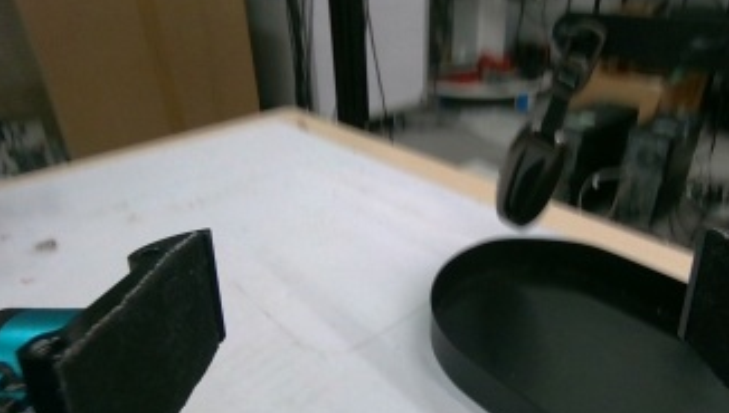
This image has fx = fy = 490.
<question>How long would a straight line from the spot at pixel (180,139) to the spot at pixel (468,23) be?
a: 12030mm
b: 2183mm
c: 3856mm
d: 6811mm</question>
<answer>b: 2183mm</answer>
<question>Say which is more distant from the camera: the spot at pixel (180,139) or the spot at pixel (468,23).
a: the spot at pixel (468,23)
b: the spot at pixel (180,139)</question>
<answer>a: the spot at pixel (468,23)</answer>
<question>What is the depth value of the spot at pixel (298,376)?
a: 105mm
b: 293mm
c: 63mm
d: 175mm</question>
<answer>b: 293mm</answer>
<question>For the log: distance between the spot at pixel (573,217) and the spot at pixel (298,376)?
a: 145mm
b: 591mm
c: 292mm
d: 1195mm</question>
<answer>c: 292mm</answer>
